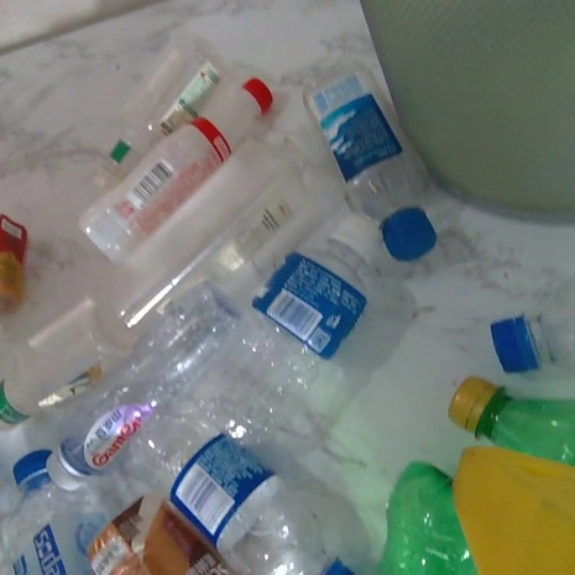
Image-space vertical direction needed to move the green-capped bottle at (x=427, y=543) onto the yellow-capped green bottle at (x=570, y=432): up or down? up
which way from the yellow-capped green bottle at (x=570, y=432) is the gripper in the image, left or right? left
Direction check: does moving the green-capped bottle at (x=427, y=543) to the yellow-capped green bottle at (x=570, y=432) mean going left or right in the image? right
